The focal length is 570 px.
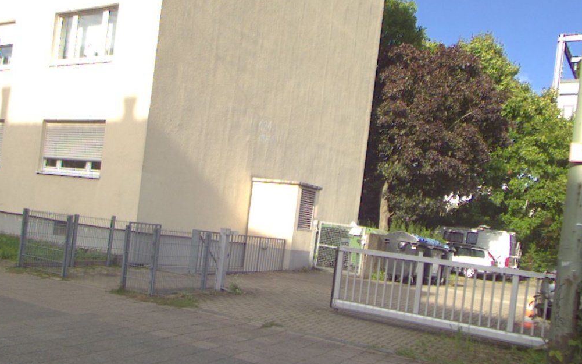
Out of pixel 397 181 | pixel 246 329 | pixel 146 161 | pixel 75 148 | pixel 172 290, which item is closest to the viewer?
pixel 246 329

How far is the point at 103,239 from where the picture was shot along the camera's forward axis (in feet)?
44.2

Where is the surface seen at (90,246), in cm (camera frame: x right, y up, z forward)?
(-495, -151, 1382)

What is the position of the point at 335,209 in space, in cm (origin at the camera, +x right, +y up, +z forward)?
(163, -103, 2171)

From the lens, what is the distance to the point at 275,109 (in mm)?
17757

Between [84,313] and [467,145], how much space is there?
62.9 ft

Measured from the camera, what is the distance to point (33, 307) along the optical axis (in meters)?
7.20

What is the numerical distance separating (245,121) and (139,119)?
3.85 m

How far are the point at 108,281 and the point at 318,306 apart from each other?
154 inches

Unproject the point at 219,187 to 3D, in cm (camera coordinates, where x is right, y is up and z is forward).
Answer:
(-196, -17, 1563)

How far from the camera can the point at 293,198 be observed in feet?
53.1

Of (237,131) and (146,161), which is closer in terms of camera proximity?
(146,161)

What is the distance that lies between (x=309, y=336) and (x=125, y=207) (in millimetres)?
7172

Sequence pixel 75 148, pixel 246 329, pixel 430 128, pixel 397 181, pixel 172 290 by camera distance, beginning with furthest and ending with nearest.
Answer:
1. pixel 397 181
2. pixel 430 128
3. pixel 75 148
4. pixel 172 290
5. pixel 246 329

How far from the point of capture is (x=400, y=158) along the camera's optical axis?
986 inches

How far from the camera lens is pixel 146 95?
43.7 feet

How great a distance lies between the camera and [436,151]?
88.3 feet

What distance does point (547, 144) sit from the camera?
33518 millimetres

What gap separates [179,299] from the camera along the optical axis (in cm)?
912

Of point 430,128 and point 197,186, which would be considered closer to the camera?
point 197,186

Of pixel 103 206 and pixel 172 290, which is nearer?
pixel 172 290

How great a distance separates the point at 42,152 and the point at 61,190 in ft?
4.61

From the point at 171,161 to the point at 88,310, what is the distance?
6728mm
